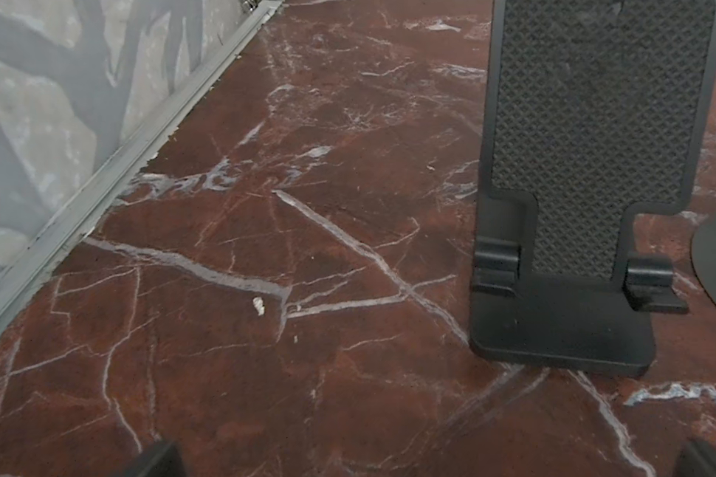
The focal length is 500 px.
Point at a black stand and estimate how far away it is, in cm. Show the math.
Position in the image: (606, 48)
Opposite edges: (481, 160), (693, 180)
Size in pixels = √((693 − 481)² + (180 − 160)²) = 213 px
Actual size ≈ 6.8 cm
Depth = focal length × actual size / size in pixels = 500 × 6.8 / 213 = 16.0 cm
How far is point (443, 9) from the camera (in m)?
0.369
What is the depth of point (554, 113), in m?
0.157
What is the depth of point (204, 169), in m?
0.264
